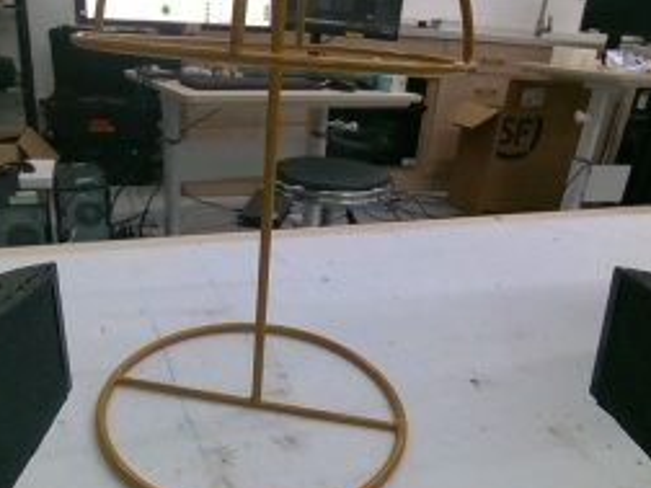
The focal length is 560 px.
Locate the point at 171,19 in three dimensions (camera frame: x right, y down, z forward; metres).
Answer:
(-0.467, -0.680, 1.675)

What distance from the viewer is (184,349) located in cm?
33.6

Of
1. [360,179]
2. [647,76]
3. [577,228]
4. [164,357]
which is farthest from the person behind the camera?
[647,76]

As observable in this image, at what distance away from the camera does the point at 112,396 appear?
0.940 feet

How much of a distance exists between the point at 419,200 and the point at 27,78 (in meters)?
2.086

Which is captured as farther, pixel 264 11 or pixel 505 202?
pixel 505 202

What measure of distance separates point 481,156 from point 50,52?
2.205 metres

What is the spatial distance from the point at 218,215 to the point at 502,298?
1.989 metres

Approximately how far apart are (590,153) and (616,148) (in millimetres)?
358

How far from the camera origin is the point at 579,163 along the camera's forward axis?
239.3 cm

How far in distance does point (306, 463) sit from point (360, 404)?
5.6cm

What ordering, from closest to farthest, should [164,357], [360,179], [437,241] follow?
[164,357] < [437,241] < [360,179]

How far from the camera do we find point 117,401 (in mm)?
282

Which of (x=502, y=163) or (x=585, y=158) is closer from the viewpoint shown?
(x=585, y=158)

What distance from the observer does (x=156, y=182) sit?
2817 millimetres

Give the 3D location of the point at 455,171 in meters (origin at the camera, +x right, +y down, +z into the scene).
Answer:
(0.659, -0.369, 2.956)

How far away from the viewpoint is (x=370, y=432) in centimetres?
28.5

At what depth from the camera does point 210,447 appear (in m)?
0.260

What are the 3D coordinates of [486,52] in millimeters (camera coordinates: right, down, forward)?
(826, -987, 3006)

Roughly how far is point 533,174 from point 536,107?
1.051ft

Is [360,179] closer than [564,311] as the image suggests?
No

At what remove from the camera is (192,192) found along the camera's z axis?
2.496m

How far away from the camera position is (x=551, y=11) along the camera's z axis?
11.319 ft
